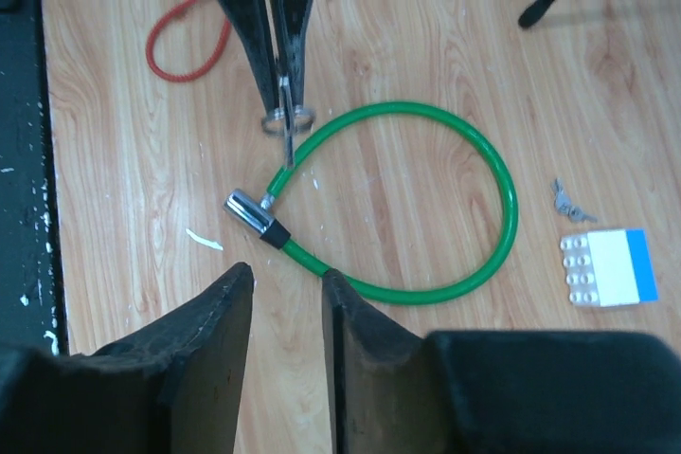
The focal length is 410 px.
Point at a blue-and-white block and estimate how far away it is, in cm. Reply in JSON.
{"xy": [605, 255], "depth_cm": 35.2}
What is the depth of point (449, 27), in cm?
40.6
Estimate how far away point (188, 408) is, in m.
0.08
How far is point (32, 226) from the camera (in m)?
0.32
